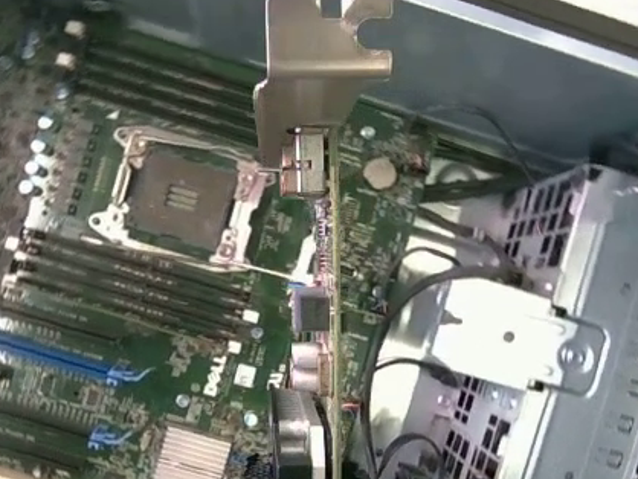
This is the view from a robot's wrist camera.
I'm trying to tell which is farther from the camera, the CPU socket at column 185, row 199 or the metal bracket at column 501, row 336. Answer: The CPU socket.
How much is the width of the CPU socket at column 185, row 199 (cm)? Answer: 8.6cm.
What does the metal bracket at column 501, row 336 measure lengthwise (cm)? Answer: 8.5cm.
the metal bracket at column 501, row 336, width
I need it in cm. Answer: 4.7cm.
